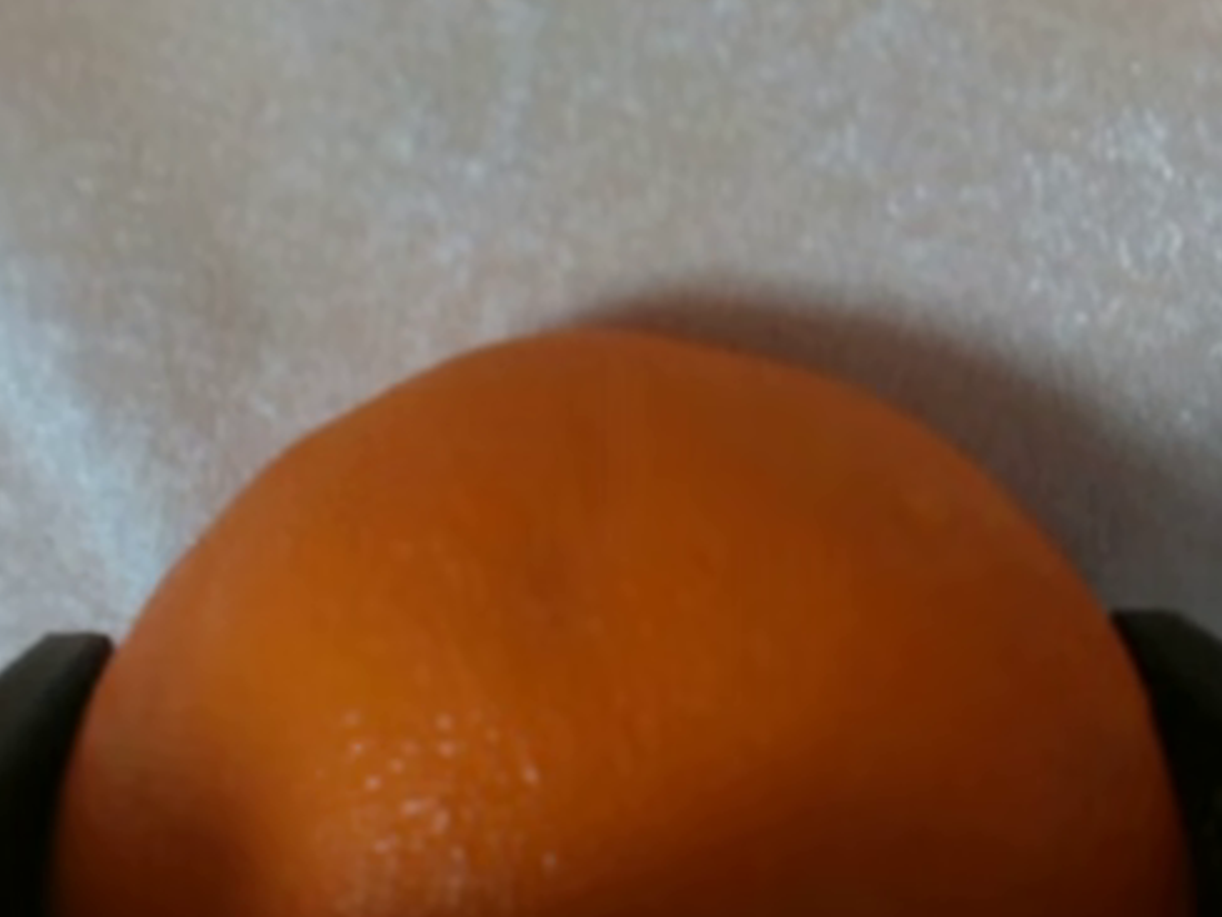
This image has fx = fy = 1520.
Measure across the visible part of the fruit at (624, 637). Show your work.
Actual span ≈ 6.0 cm
Edges: (128, 637), (1118, 637)
Apparent span = 1118 - 128 = 990 px
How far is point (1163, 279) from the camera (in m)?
0.108
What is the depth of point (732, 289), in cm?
11.2
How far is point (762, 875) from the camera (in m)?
0.075
